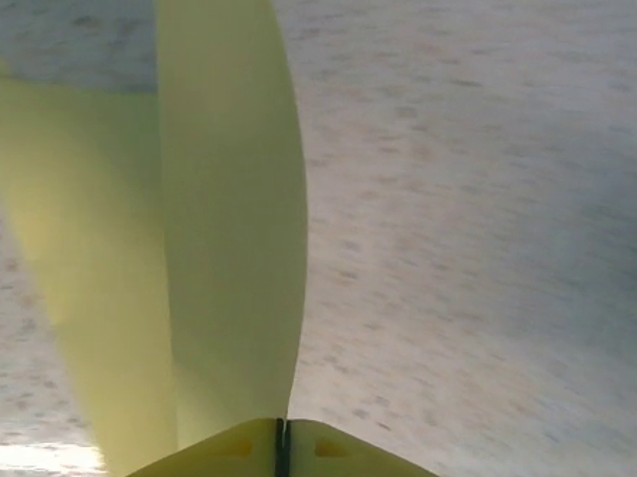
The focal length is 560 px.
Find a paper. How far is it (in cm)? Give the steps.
Pixel: (154, 208)
Edges: (19, 242), (299, 136)
Size in pixels = √((299 - 19)² + (242 - 136)²) = 299 px
Physical size ≈ 9.5 cm
Distance from the camera = focal length × physical size / size in pixels = 560 × 9.5 / 299 = 17.8 cm
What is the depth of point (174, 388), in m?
0.187
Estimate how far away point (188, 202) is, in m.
0.182
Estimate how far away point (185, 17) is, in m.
0.171
